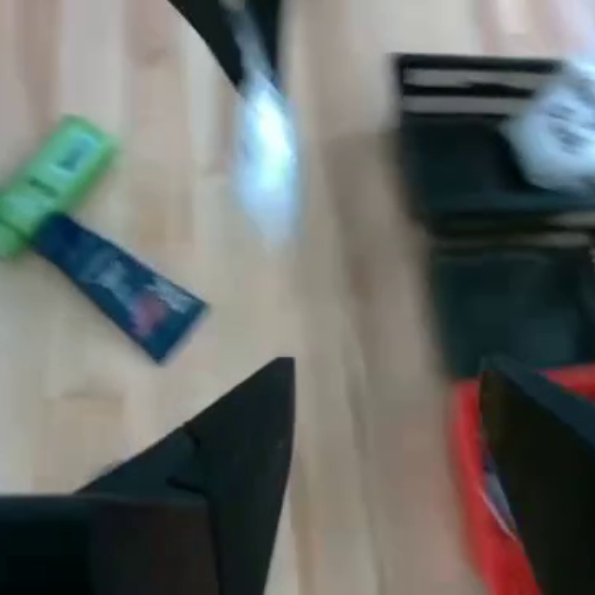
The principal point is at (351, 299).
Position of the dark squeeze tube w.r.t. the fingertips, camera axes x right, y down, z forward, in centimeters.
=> -13.1, -1.4, 21.1
